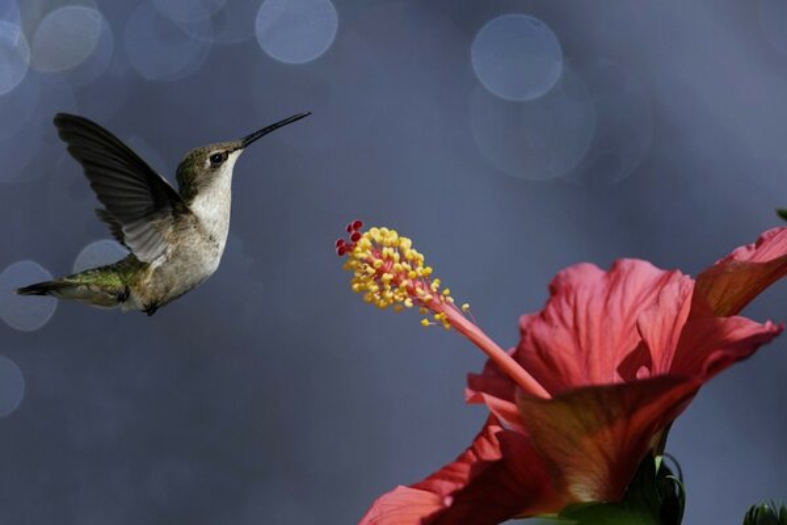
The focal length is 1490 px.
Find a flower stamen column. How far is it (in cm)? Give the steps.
Position in the image: (417, 289)
Edge pixels: (346, 229), (548, 397)
Span in pixels = sqrt((548 - 346)^2 + (397 - 229)^2) = 263 px
Physical span ≈ 5.9 cm
Distance from the camera = focal length * physical span / span in pixels = 1490 * 5.9 / 263 = 33.4 cm
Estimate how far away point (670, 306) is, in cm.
31.3
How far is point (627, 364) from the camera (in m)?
0.32
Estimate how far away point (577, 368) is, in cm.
32.3
